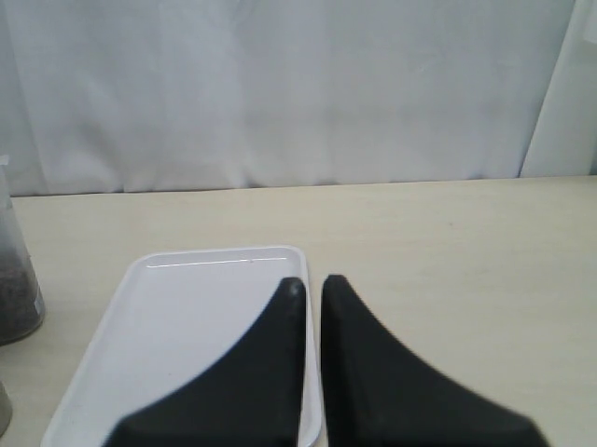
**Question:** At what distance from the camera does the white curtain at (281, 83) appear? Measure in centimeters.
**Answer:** 63.5 centimeters.

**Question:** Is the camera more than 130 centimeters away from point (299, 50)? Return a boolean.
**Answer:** False

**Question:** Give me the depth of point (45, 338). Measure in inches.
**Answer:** Estimated at 17.1 inches.

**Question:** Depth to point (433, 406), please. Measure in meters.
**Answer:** Maybe 0.060 meters.

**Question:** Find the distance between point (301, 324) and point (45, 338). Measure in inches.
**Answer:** It's about 16.9 inches.

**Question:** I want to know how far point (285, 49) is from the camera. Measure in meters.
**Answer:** About 0.612 meters.

